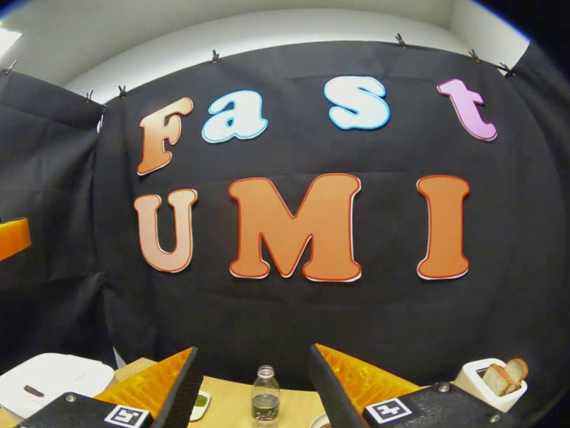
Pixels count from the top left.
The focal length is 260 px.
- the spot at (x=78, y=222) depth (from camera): 0.911 meters
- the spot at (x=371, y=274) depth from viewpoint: 0.631 meters
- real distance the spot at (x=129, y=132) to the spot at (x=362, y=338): 1.308 meters
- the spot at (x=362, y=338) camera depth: 0.607 meters
